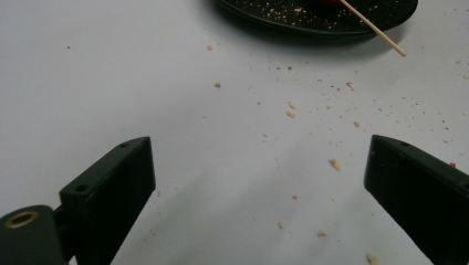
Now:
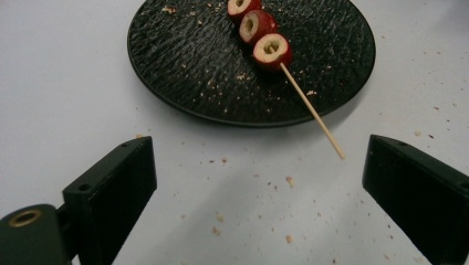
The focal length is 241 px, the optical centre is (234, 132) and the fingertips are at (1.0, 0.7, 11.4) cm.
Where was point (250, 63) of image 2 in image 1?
[304, 2]
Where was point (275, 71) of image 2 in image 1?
[330, 4]
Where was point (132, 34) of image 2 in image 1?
out of view
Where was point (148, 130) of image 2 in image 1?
[217, 44]
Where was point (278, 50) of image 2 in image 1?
out of view
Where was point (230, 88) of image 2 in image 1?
[291, 15]
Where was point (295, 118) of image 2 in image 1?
[354, 31]
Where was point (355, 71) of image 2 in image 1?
[401, 7]
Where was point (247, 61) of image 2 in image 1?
[302, 1]
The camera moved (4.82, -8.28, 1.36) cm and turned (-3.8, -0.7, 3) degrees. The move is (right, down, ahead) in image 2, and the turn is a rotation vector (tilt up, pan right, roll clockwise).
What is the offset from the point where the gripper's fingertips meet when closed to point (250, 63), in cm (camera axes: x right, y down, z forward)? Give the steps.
Same point in image 1: (304, 2)
Lens distortion: small
With the camera's turn undone = (304, 2) rotated by (3.8, 0.7, -3) degrees = (302, -24)
Parallax in y = -24 - 63 = -87 px
Pixels from centre = -24 - 132 = -156 px
Depth = (focal length × move down - pixels from centre × move ahead) / parallax = (241 × (-8.28) - (-156) × 1.36) / (-87) = (-1995.48 - (-212.16)) / (-87) = -1783.32 / (-87) = 20.5 cm
Right of the camera = (x - centre x) × depth / focal length = (250 - 234) × 20.5 / 241 = 1.4 cm
Down from the camera = (y - centre y) × depth / focal length = (63 - 132) × 20.5 / 241 = -5.9 cm
From the fingertips = (right, down, depth) - fingertips = (1.4, -5.9, 20.5) - (1.0, 0.7, 11.4) = (0.4, -6.6, 9.1) cm
Between the fingers? no
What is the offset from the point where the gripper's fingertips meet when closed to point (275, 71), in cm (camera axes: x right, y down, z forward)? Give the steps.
Same point in image 1: (330, 4)
Lens distortion: small
With the camera's turn undone = (330, 4) rotated by (3.8, 0.7, -3) degrees = (330, -23)
Parallax in y = -23 - 71 = -94 px
Pixels from centre = -23 - 132 = -155 px
Depth = (focal length × move down - pixels from centre × move ahead) / parallax = (241 × (-8.28) - (-155) × 1.36) / (-94) = (-1995.48 - (-210.8)) / (-94) = -1784.68 / (-94) = 19.0 cm
Right of the camera = (x - centre x) × depth / focal length = (275 - 234) × 19.0 / 241 = 3.2 cm
Down from the camera = (y - centre y) × depth / focal length = (71 - 132) × 19.0 / 241 = -4.8 cm
From the fingertips = (right, down, depth) - fingertips = (3.2, -4.8, 19.0) - (1.0, 0.7, 11.4) = (2.2, -5.5, 7.6) cm
Between the fingers? no
